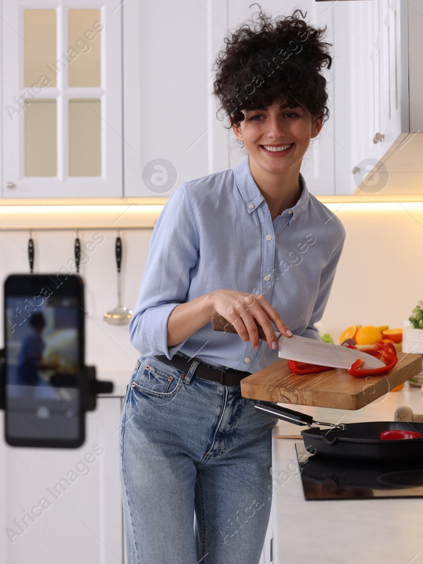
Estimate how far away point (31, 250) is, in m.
2.486
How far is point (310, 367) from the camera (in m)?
1.080
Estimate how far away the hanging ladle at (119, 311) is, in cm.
250.6
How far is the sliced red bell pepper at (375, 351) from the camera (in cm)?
117.4
